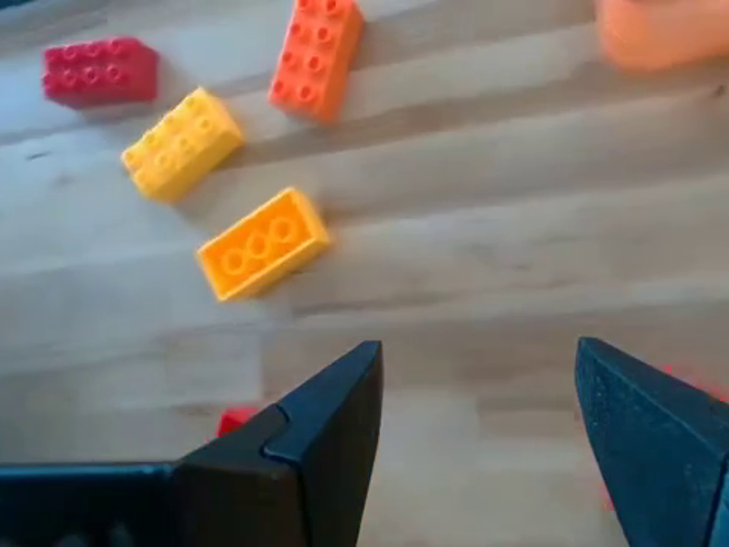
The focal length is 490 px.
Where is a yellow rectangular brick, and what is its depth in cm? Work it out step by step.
Location: (193, 139)
Edge pixels: (137, 186), (225, 111)
Size in pixels = √((225 − 137)² + (186 − 111)²) = 116 px
True size ≈ 6.7 cm
Distance from the camera = focal length × true size ÷ size in pixels = 490 × 6.7 ÷ 116 = 28.3 cm
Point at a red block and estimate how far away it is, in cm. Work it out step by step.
Location: (102, 70)
Edge pixels: (43, 77), (157, 66)
Size in pixels = √((157 − 43)² + (77 − 66)²) = 115 px
True size ≈ 6.7 cm
Distance from the camera = focal length × true size ÷ size in pixels = 490 × 6.7 ÷ 115 = 28.5 cm
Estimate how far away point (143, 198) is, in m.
0.305
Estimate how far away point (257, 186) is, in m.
0.289
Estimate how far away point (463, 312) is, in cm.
25.9
